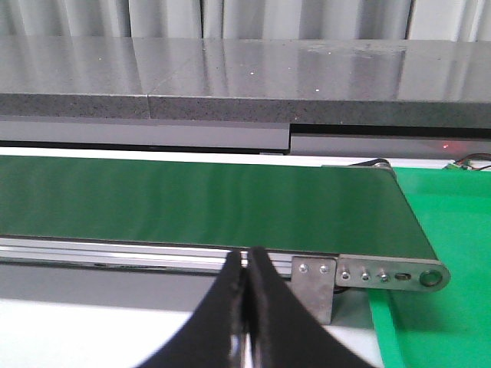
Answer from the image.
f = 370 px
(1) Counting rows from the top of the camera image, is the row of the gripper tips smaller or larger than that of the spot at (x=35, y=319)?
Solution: smaller
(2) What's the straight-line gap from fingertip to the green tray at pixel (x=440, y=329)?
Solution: 25.5 centimeters
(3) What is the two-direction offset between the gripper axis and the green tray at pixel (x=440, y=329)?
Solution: right by 15.4 centimeters / down by 14.9 centimeters
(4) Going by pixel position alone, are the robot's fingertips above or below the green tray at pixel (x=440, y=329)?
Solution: above
